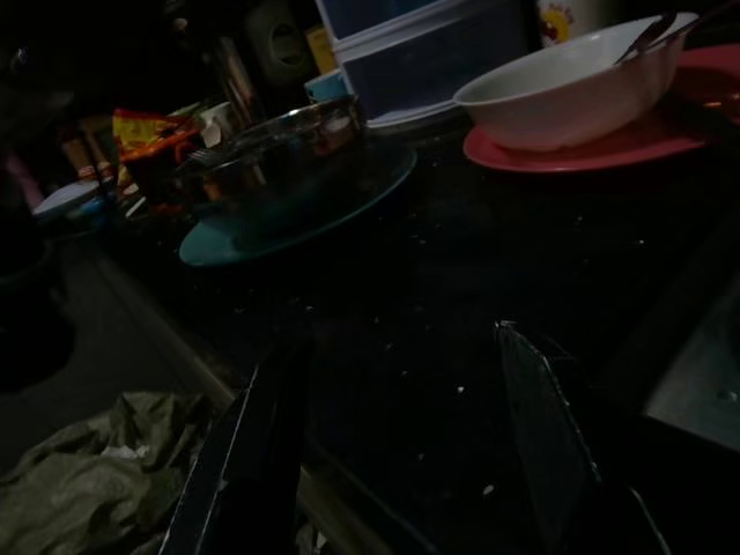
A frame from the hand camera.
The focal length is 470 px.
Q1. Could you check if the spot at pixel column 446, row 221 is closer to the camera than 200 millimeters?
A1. no

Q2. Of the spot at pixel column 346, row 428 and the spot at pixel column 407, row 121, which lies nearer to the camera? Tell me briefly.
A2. The spot at pixel column 346, row 428, it seems.

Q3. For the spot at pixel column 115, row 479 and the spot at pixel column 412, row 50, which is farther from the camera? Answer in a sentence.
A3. The spot at pixel column 115, row 479, it's more distant.

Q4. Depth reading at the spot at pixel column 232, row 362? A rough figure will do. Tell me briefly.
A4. Roughly 240 millimeters from the viewpoint.

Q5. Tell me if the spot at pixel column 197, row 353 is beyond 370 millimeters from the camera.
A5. no

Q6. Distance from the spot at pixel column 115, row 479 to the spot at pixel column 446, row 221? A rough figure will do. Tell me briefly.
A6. Estimated: 953 millimeters.

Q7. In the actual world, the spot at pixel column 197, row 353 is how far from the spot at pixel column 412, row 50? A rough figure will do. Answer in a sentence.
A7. The distance is about 422 millimeters.

